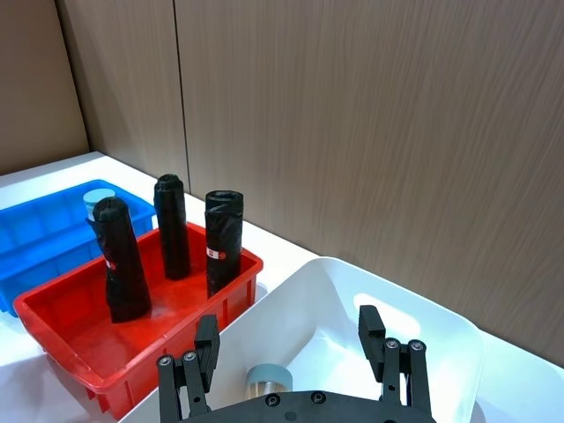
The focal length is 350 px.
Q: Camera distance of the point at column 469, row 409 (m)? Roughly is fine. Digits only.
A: 0.26
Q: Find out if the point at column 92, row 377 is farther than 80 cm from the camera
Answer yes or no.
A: no
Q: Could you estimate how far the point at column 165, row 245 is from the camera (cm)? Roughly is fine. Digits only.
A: 50
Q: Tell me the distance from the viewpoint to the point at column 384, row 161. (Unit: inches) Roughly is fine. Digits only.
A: 18
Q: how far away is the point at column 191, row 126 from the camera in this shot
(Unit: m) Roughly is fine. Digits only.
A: 0.68
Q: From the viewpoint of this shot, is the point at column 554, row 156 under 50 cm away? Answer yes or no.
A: yes
